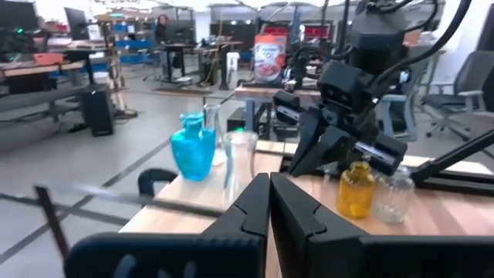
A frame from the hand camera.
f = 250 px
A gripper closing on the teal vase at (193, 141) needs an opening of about 8.2 centimetres.
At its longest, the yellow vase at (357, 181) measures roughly 10.7 centimetres.
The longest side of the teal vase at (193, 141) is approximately 13.2 centimetres.
